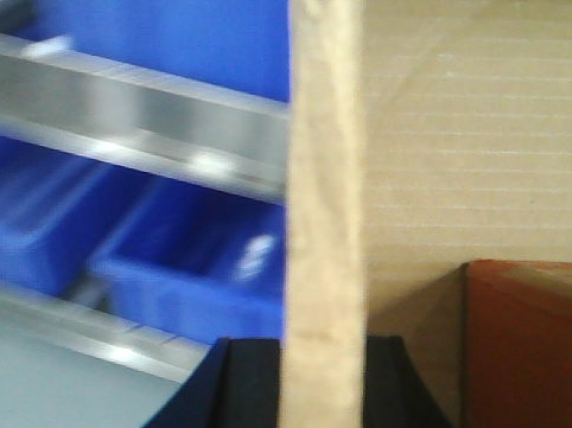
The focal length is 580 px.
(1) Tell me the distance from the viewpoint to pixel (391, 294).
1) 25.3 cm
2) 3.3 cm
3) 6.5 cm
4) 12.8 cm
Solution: 1
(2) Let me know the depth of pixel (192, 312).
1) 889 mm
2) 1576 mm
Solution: 1
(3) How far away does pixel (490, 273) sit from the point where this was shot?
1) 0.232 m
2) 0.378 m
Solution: 1
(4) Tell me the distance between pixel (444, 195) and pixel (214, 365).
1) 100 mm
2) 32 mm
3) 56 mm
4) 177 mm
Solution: 4
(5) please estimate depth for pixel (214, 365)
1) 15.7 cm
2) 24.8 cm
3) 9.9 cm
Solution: 3
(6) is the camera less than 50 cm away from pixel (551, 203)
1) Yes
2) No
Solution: 1
